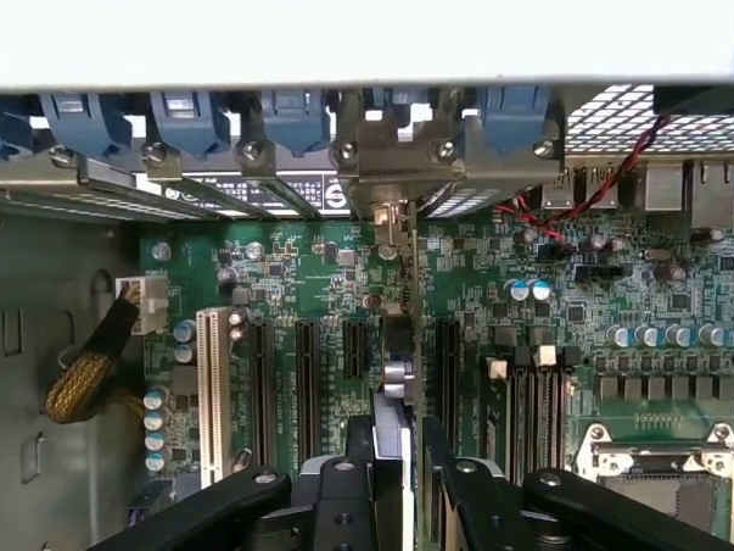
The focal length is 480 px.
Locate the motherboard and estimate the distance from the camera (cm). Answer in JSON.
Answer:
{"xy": [323, 278], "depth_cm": 21.1}

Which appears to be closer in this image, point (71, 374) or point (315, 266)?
point (71, 374)

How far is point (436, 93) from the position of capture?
0.312 feet

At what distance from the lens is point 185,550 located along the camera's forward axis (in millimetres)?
79

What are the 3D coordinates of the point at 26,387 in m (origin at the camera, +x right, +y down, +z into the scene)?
(-0.110, 0.036, 0.150)

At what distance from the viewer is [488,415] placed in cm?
21.2

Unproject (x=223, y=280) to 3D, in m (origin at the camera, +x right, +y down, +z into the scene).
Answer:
(-0.063, 0.002, 0.210)

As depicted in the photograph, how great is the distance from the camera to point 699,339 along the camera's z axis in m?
0.212

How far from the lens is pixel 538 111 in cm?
8.6

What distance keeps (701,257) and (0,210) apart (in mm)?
263

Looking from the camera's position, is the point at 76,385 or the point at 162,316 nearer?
the point at 76,385

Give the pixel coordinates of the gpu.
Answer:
[398, 388]

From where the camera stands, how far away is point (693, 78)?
0.060 m

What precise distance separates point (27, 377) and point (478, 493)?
0.144 metres

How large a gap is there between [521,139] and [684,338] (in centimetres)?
16.3

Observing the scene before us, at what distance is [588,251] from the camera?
20.8 cm

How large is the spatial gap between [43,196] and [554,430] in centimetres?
20.8

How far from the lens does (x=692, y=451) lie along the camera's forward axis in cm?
20.9

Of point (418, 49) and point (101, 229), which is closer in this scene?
point (418, 49)
